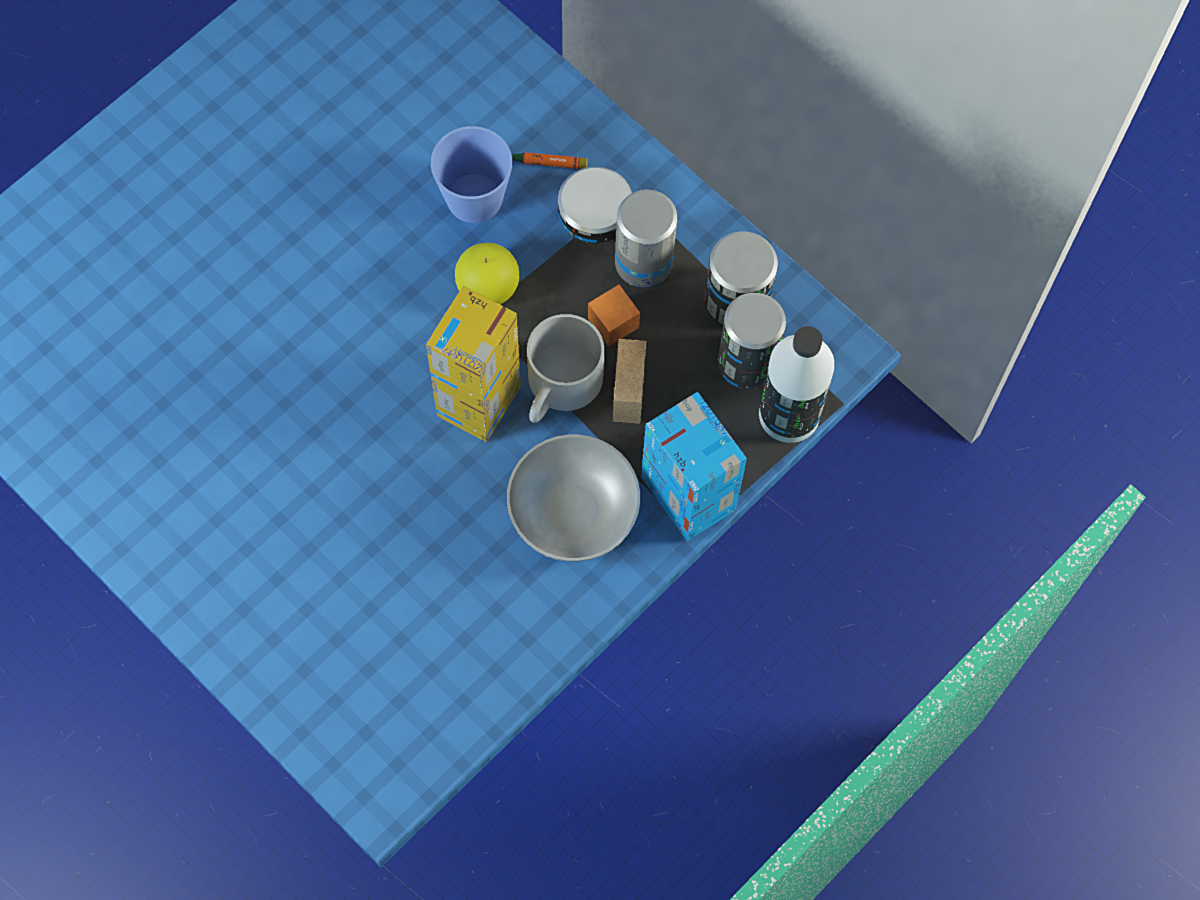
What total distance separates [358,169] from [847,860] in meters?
1.23

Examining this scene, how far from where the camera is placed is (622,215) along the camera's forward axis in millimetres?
2445

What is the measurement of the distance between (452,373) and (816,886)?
102.1 centimetres

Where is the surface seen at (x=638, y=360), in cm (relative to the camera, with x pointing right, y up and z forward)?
(4.2, 9.8, 244.7)

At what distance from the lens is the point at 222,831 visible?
3226 millimetres

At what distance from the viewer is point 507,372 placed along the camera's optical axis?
2408mm

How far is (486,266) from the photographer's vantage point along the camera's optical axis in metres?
2.48

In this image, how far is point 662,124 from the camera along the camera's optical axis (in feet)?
11.39

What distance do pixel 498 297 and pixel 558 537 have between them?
0.917ft

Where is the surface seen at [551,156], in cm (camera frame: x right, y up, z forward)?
(-5.6, 33.9, 259.3)

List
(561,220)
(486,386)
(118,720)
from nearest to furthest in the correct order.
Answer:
(486,386), (561,220), (118,720)

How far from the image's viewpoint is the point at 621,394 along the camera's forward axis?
95.80 inches

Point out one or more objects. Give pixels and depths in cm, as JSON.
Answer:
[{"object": "box", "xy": [629, 381], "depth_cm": 243.9}, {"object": "marker", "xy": [550, 160], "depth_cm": 259.1}]

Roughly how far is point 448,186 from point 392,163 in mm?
77

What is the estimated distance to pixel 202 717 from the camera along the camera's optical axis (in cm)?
328.4

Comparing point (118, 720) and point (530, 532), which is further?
point (118, 720)

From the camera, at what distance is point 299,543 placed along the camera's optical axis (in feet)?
8.00

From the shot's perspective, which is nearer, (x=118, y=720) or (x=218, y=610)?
(x=218, y=610)
